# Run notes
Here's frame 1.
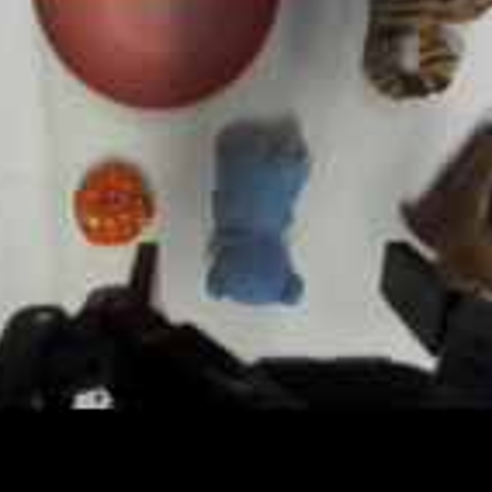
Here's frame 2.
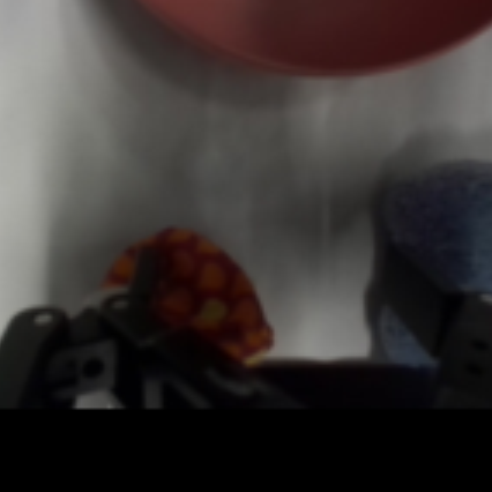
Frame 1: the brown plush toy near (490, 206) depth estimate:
399 millimeters
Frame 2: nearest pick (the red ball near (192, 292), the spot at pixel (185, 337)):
the spot at pixel (185, 337)
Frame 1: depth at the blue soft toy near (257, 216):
353 millimeters
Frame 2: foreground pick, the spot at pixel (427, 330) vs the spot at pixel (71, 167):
the spot at pixel (427, 330)
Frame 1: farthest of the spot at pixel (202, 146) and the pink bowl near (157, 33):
the spot at pixel (202, 146)
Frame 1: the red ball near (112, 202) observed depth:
340 millimeters
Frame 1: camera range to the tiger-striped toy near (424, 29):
302 millimeters
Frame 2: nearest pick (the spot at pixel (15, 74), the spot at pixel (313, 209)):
the spot at pixel (15, 74)
